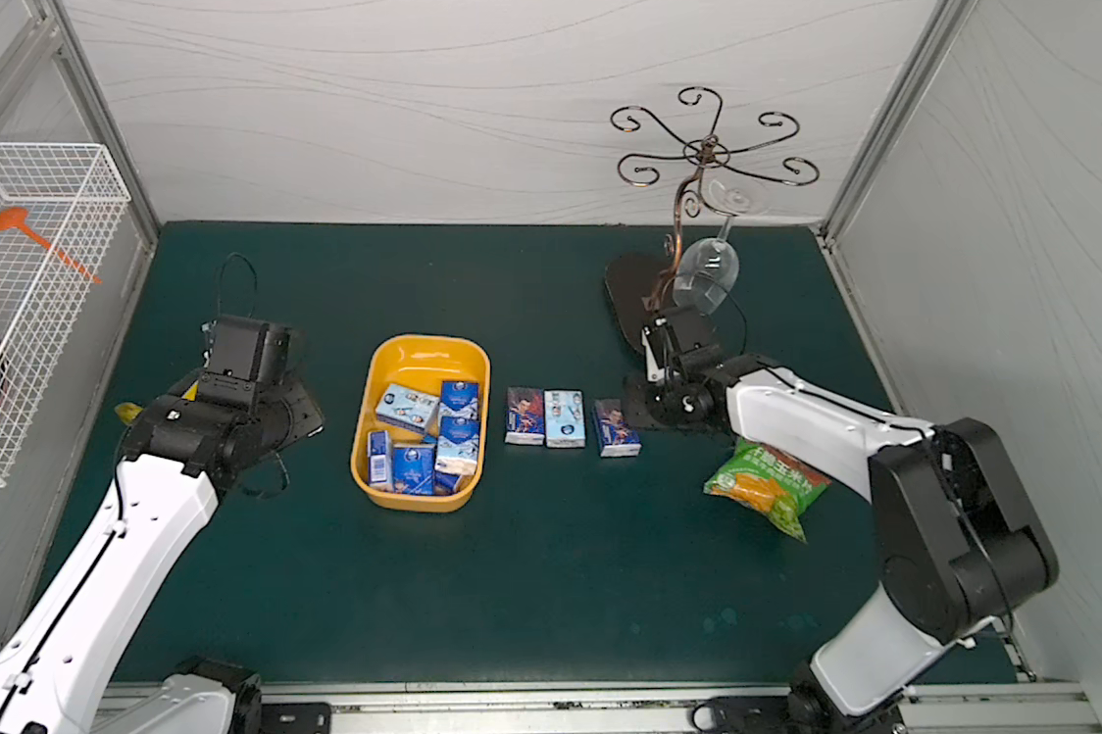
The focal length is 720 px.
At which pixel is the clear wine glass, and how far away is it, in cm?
(706, 276), 90.7 cm
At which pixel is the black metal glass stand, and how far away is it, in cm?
(639, 290), 111.5 cm
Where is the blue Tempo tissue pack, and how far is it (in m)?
(412, 466), 0.900 m
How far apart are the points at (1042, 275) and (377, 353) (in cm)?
81.5
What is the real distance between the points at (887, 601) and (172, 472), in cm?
52.1
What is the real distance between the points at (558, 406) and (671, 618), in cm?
29.2
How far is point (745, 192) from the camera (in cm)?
80.3
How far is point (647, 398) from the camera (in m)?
0.835
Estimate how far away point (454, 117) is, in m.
1.113
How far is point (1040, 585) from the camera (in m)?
0.482
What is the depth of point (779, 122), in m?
0.900
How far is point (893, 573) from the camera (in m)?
0.505
